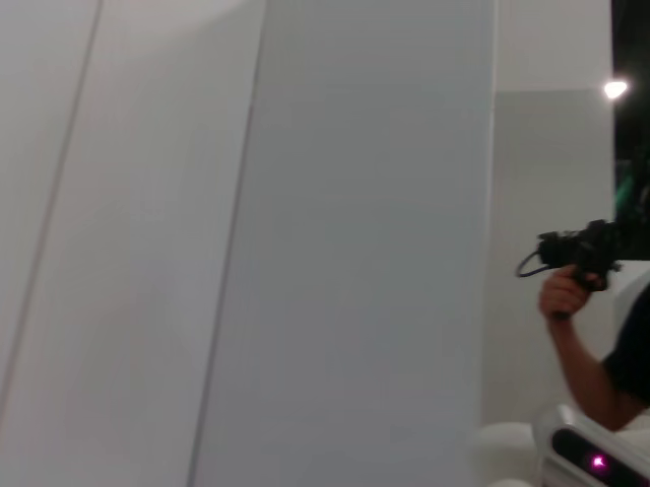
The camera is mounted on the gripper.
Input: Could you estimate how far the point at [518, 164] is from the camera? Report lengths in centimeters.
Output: 167.1 centimeters
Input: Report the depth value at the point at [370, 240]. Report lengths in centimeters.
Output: 86.6 centimeters
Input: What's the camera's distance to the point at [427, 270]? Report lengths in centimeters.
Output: 83.7 centimeters
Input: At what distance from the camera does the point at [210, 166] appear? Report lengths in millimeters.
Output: 857 millimeters
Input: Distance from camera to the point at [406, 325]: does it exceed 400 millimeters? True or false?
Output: True
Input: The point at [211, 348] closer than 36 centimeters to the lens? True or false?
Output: False
